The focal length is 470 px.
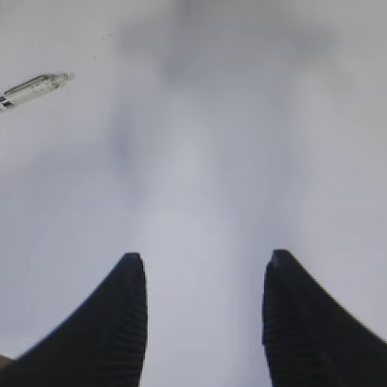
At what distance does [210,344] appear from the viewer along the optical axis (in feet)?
1.28

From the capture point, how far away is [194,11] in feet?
1.26

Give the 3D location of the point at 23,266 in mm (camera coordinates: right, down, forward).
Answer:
(-149, 64, 422)

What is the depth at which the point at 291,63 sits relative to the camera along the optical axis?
36.8cm

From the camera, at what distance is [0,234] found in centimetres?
42.6

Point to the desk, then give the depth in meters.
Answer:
(328, 147), 0.364 meters

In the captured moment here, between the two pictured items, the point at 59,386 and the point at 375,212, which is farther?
the point at 375,212

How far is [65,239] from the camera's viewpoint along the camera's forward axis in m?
0.41

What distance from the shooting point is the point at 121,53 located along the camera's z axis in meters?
0.40

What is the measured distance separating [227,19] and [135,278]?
0.32m

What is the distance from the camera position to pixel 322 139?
0.36 meters

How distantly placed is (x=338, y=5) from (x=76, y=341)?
354 millimetres

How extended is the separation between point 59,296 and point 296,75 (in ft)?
0.90

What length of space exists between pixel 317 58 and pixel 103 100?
182 millimetres

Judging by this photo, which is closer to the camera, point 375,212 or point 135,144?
point 375,212

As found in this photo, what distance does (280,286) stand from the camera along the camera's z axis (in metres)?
0.10

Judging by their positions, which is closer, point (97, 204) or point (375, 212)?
point (375, 212)

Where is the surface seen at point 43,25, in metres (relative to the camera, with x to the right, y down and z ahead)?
(-0.133, -0.149, 0.412)
